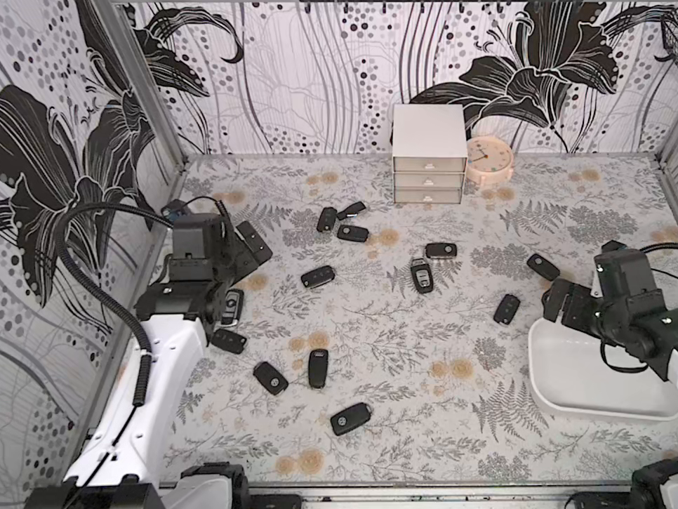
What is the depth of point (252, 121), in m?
1.195
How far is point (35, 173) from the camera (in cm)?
78.4
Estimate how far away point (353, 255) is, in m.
1.061
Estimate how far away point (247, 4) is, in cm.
97.6
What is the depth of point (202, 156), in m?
1.270
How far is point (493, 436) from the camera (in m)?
0.831
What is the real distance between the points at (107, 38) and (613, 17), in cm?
97.9
